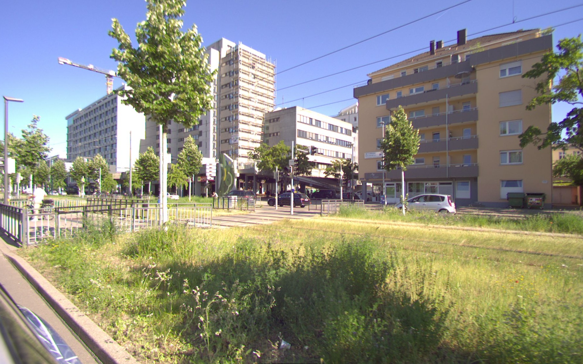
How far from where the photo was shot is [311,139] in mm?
75739

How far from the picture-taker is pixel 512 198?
2760cm

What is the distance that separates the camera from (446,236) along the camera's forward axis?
30.6 feet

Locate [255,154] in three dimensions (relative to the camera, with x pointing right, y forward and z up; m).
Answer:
(-6.55, 62.24, 5.33)

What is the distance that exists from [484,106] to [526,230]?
24.2 m

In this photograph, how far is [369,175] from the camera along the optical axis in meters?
39.5

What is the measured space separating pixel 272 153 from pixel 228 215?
32371 millimetres

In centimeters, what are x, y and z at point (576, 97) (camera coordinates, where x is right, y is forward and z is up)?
(2350, 2458, 656)

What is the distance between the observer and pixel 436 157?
34.3 meters

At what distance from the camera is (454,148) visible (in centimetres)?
3171

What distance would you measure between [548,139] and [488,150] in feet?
25.1

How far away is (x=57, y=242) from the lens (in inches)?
299

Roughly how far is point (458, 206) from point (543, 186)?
14.8 m

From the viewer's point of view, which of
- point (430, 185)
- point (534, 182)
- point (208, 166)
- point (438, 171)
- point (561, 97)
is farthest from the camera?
point (208, 166)

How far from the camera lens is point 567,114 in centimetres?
2280

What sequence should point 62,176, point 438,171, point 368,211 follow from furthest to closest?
point 62,176
point 438,171
point 368,211

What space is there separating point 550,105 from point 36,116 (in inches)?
1622

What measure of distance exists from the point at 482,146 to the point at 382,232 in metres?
25.9

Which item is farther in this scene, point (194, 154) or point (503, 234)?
point (194, 154)

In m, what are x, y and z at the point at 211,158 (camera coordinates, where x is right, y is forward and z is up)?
(-19.16, 76.45, 5.47)

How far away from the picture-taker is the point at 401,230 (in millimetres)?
10390

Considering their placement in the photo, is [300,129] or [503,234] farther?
[300,129]

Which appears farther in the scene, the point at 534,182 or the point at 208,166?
the point at 208,166
